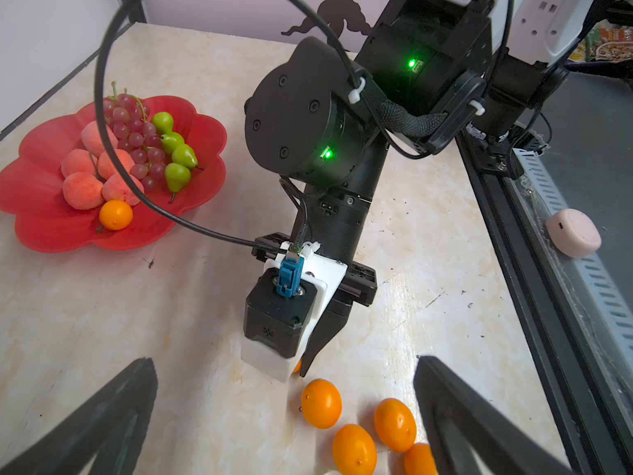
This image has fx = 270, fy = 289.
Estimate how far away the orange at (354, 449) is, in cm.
20.1
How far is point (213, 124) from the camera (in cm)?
37.4
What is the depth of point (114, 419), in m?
0.076
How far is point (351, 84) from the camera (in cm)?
14.2
